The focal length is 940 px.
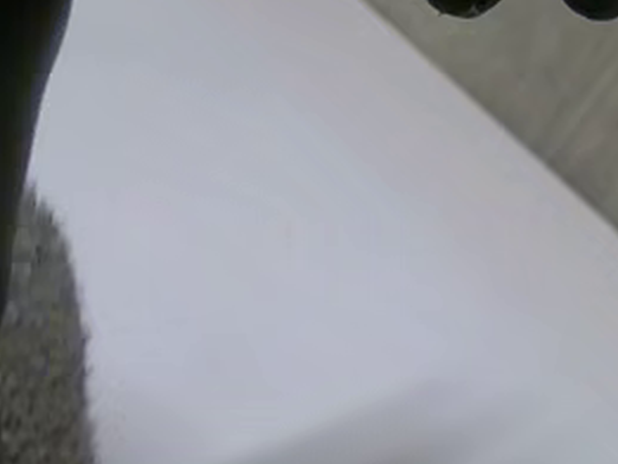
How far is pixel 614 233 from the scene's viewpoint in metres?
0.587

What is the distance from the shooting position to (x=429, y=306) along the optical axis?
455mm

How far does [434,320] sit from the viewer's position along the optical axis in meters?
0.449

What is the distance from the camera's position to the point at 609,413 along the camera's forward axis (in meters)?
0.449

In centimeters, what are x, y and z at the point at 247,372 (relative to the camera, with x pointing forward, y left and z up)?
(38.0, 2.4, -5.7)

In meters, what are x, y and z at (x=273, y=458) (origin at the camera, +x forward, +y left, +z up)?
(0.353, 0.013, -0.086)

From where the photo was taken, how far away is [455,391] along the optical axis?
416 mm

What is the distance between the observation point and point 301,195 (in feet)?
1.583

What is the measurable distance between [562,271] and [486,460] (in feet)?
0.563

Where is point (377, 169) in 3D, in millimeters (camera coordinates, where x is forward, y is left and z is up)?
(532, -40, 35)

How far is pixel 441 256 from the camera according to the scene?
1.611 feet

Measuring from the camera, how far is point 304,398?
381 millimetres

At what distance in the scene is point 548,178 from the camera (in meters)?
0.604

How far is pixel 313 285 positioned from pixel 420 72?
0.879 feet

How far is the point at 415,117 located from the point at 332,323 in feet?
0.724
